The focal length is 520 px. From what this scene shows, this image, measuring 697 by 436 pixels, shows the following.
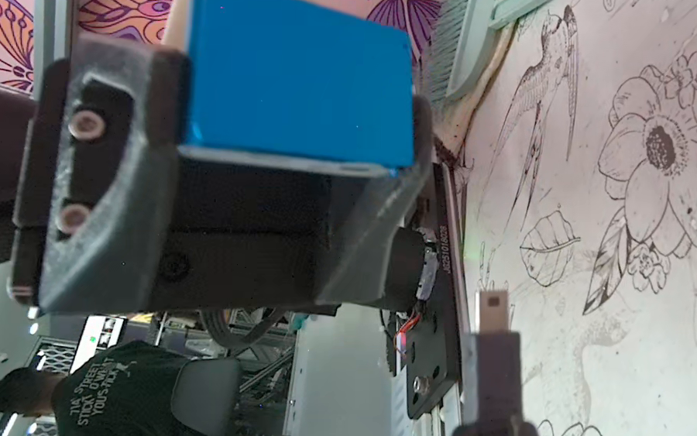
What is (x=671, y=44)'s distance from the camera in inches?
8.24

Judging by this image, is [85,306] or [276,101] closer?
[276,101]

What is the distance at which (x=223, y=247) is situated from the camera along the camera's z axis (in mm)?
165

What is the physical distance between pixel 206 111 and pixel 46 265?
78 millimetres

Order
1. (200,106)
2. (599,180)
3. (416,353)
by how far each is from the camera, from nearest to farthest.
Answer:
(200,106) → (599,180) → (416,353)

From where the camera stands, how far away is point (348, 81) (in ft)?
0.328

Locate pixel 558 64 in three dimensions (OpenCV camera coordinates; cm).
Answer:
(13.5, -9.3, 31.1)

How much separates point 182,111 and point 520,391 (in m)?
0.073

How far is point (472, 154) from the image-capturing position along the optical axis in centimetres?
42.2

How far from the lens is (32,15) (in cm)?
67.3

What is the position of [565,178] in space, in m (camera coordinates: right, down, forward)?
(0.121, -0.020, 0.274)

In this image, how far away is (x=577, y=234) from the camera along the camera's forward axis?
0.254 meters

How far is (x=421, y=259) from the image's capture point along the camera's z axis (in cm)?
41.6

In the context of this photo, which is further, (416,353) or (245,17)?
(416,353)

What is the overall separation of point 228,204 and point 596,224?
170mm

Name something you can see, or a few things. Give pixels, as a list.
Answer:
- cable plug (491,355)

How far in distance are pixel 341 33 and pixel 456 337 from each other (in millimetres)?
300

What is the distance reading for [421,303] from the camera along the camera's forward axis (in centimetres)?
41.4
